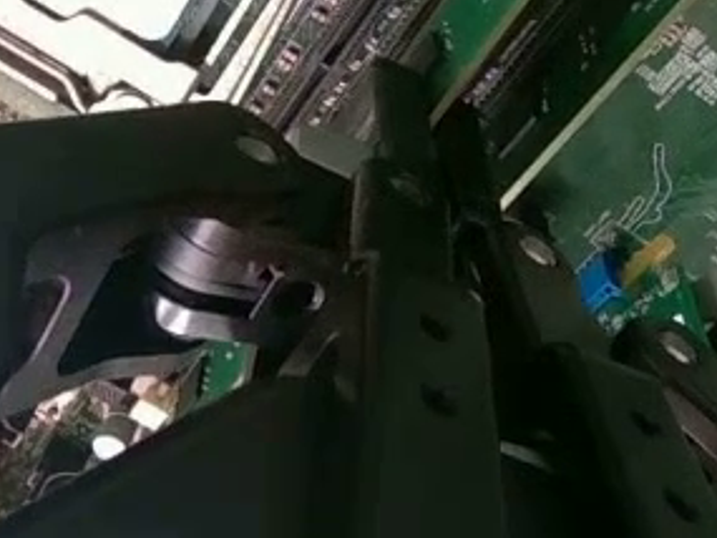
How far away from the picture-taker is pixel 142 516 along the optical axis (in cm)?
7.2

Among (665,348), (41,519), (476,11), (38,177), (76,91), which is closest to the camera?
(41,519)

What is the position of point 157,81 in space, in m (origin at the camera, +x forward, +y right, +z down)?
(0.174, -0.036, -0.033)

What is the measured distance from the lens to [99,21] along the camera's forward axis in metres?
0.168

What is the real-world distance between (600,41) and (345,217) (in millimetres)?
52

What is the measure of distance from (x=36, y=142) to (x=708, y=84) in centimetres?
12.1

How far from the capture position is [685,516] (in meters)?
0.087

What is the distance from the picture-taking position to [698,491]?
9.0 cm

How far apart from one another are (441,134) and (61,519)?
95 mm

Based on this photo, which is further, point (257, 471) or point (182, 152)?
point (182, 152)

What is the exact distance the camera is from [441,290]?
0.103 meters

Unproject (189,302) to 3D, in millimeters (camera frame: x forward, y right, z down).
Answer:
(112, -19, 4)

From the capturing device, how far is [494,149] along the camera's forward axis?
164 mm

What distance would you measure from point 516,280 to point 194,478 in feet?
0.187

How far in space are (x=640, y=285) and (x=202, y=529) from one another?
0.125 metres

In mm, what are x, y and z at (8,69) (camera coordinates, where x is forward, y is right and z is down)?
(176, -63, -36)

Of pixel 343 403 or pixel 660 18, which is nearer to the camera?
pixel 343 403

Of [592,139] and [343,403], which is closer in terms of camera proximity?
[343,403]

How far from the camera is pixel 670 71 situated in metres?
0.172

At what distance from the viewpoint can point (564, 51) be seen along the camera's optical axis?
157 millimetres

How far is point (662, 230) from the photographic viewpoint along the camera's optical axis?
0.190 m

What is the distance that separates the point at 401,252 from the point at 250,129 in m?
0.025

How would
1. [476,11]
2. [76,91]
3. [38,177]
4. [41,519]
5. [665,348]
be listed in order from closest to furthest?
[41,519]
[38,177]
[665,348]
[476,11]
[76,91]
